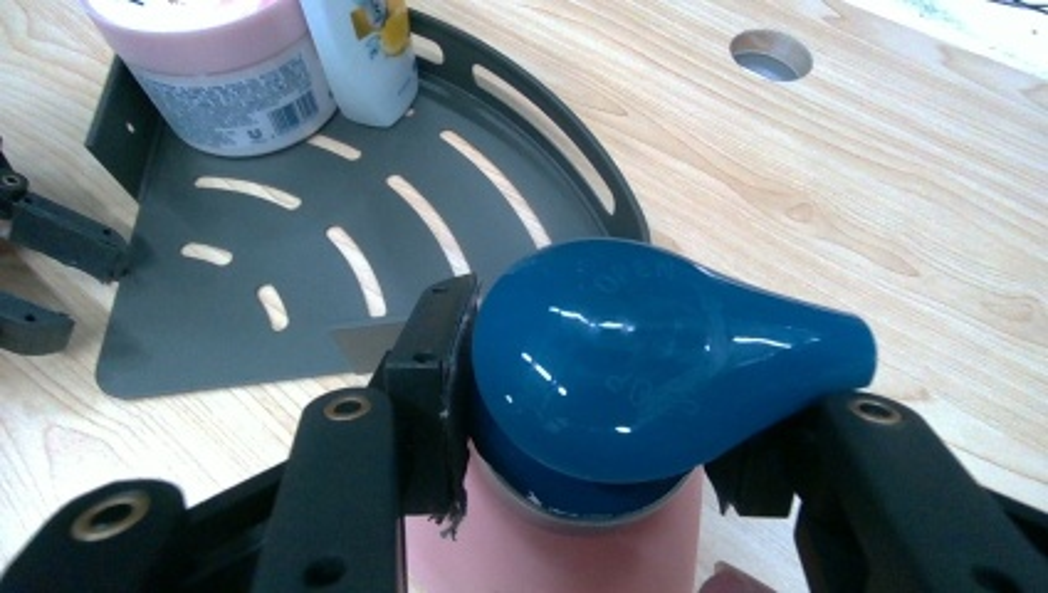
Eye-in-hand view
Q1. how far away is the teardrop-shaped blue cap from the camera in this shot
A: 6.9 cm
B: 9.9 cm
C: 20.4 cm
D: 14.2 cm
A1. A

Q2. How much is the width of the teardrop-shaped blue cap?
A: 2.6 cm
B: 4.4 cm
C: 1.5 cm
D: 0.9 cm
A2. B

